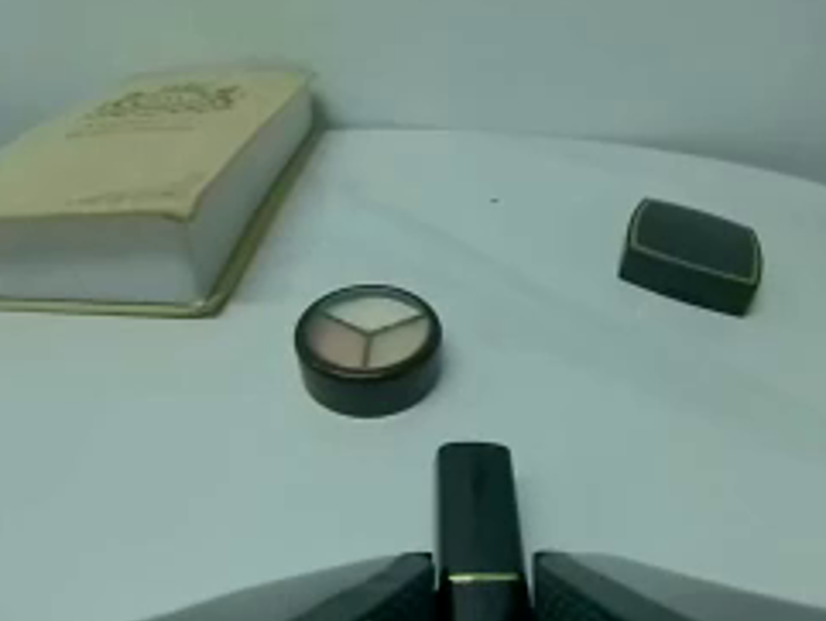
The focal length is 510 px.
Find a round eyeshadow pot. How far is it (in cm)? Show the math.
Position in the image: (371, 341)
Endpoints: (296, 351), (440, 351)
Size in pixels = 440 - 296 = 144 px
Physical size ≈ 4.7 cm
Distance from the camera = focal length × physical size / size in pixels = 510 × 4.7 / 144 = 16.6 cm
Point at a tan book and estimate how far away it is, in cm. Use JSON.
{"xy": [142, 200], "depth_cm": 16.8}
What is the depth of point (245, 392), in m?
0.17
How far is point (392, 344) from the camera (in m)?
0.17
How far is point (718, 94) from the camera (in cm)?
38.5
